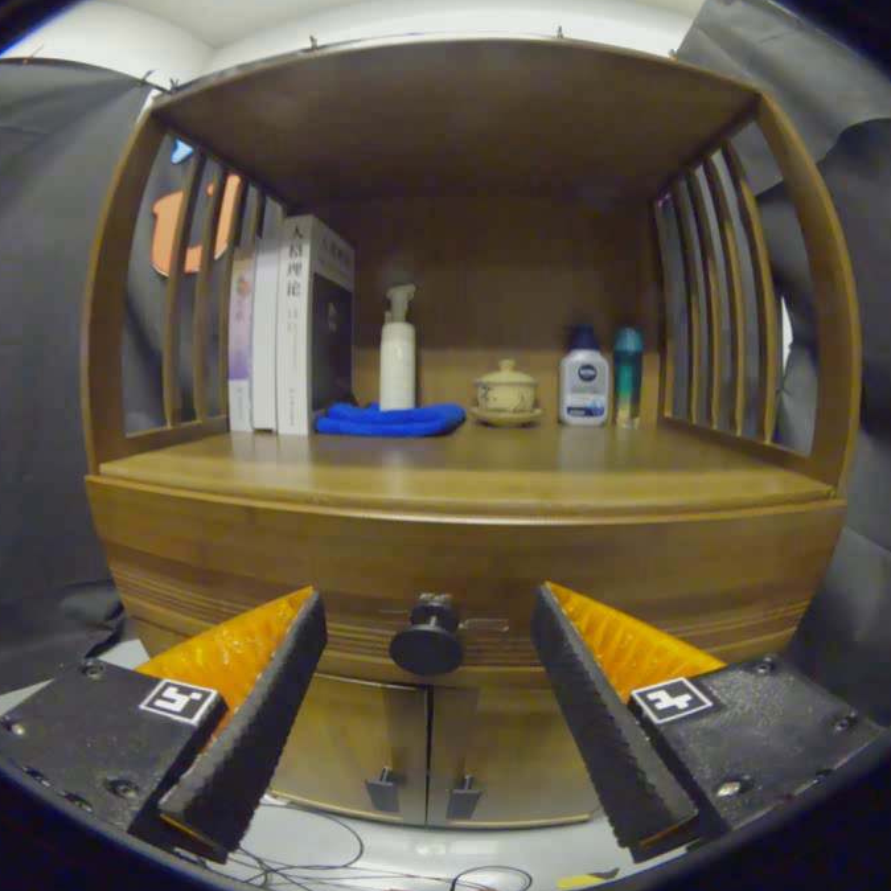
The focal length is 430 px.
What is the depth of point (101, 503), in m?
0.23
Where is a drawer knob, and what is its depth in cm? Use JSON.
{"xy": [427, 640], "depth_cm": 16.9}
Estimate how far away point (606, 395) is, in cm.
49.7
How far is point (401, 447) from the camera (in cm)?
36.5
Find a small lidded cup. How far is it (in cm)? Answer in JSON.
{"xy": [505, 391], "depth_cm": 46.8}
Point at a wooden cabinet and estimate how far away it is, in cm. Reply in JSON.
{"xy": [200, 565], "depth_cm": 22.5}
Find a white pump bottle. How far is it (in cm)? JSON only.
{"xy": [398, 353], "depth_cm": 50.7}
